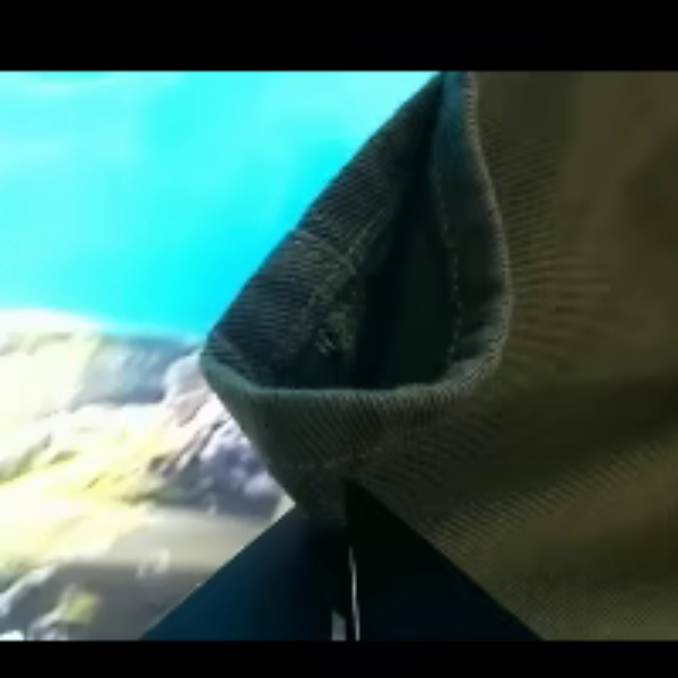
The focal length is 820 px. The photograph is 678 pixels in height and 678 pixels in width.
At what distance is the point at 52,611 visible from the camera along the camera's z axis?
7.62 inches

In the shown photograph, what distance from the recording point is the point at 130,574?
204 mm

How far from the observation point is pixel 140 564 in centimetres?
20.5

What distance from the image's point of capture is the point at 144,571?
8.11 inches

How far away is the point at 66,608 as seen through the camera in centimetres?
19.5

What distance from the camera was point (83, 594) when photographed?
198 millimetres

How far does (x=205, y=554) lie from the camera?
0.708ft
